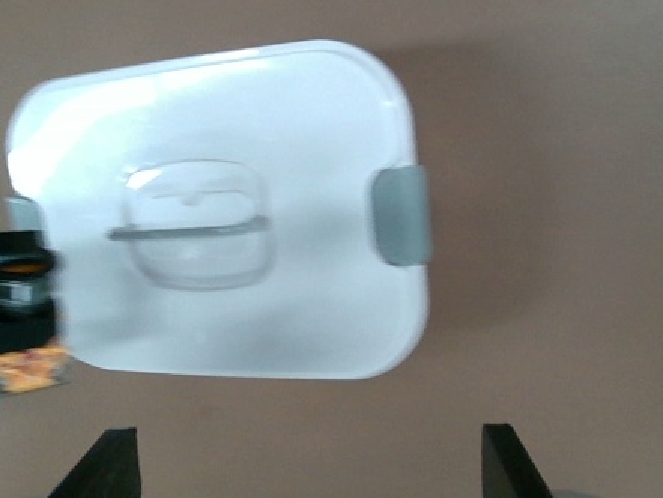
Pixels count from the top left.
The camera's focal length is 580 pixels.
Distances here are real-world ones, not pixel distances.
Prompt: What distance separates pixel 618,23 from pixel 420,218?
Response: About 24.3 cm

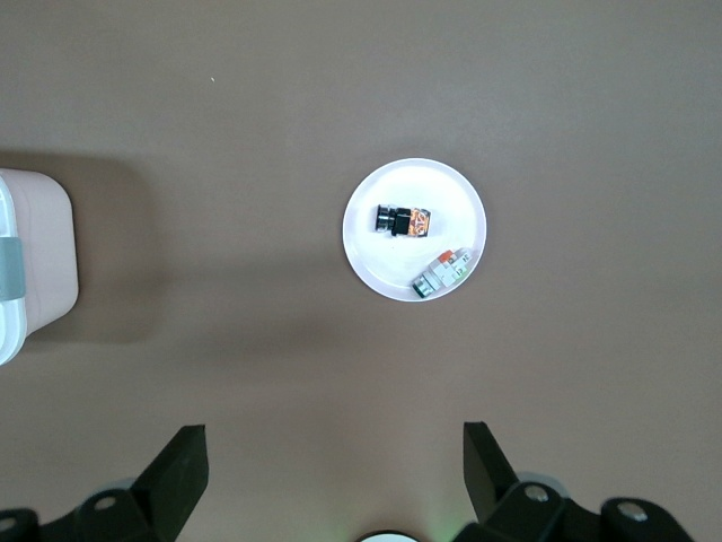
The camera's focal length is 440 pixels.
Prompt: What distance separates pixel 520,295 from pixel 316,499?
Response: About 42.8 cm

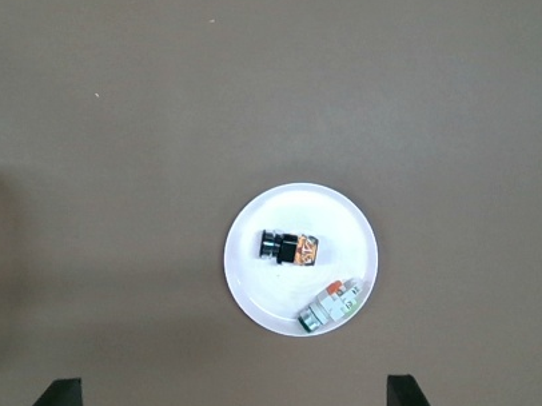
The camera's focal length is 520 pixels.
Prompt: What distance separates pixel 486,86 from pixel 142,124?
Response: About 42.6 cm

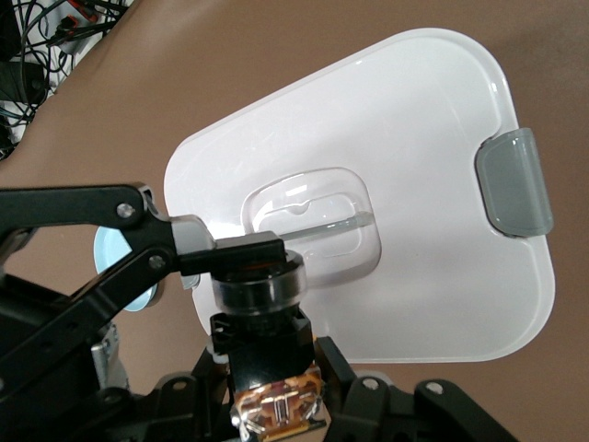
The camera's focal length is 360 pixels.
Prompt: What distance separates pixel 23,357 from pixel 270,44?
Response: About 44.5 cm

